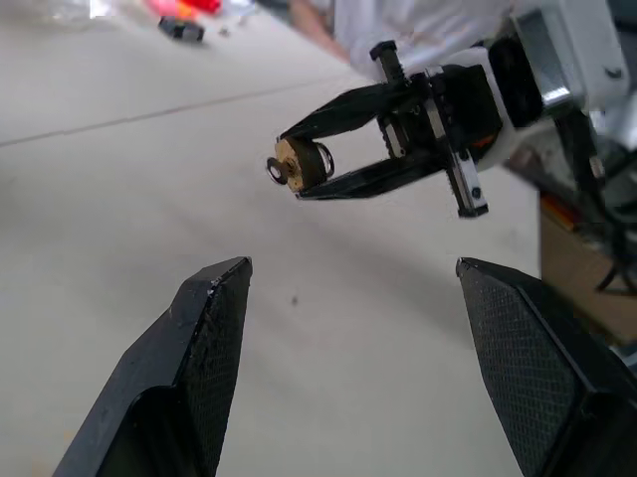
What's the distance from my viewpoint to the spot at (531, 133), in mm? 192
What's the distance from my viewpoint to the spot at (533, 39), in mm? 143
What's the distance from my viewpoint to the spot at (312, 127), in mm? 169
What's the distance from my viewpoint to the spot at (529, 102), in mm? 178
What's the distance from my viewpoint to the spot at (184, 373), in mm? 61
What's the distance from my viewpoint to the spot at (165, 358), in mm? 63
